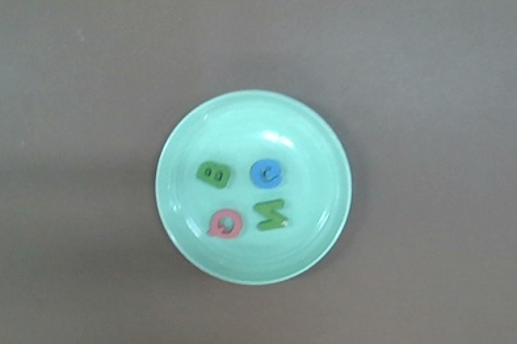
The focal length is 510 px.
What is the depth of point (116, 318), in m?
0.57
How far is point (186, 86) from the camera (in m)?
0.52
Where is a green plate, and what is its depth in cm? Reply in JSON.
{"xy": [253, 176], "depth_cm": 53.0}
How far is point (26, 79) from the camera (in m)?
0.52
